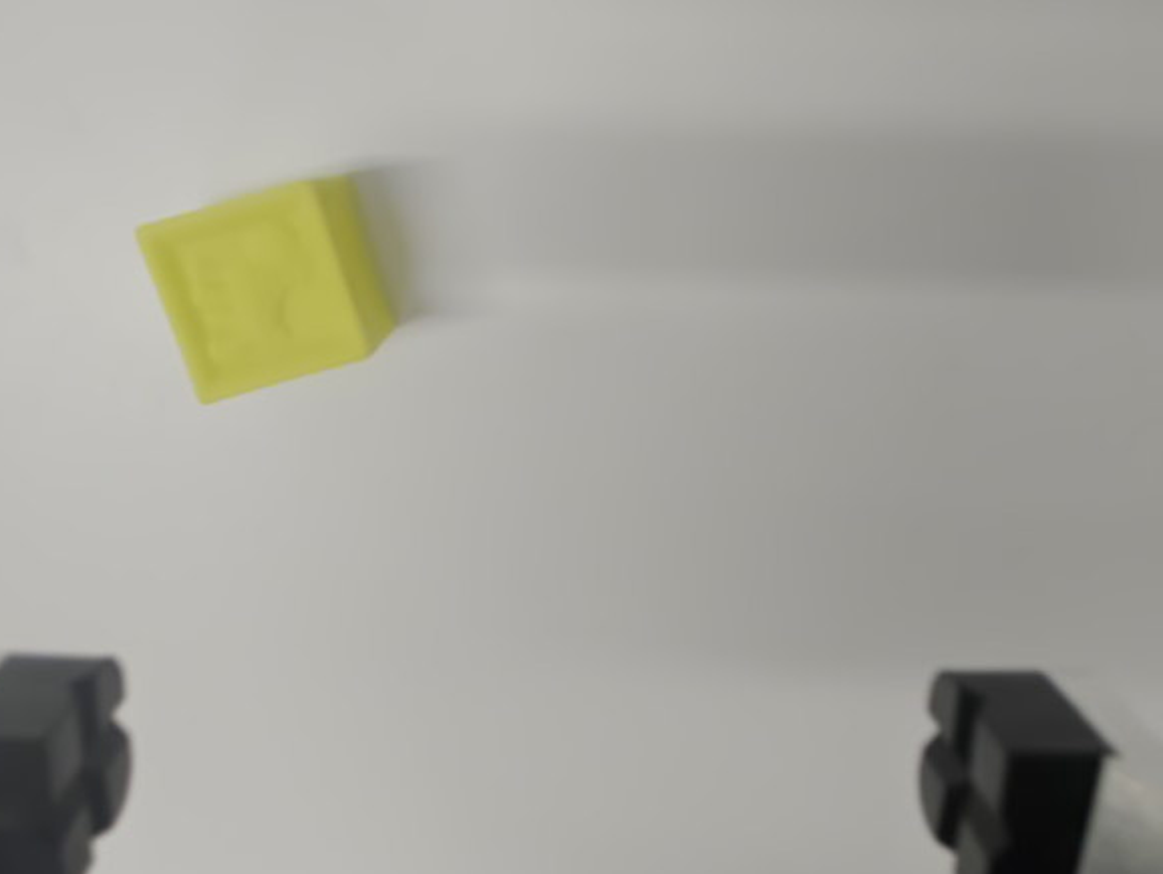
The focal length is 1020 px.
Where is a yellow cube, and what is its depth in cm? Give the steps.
Position in the image: (266, 278)
Opposite edges: (242, 197), (294, 377)
Size in pixels = √((294 − 242)² + (377 − 197)²) = 187 px
True size ≈ 5.4 cm
Distance from the camera = focal length × true size / size in pixels = 1020 × 5.4 / 187 = 29.5 cm
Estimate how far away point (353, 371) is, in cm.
35.6
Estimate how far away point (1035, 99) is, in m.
0.33
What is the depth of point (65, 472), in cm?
36.8
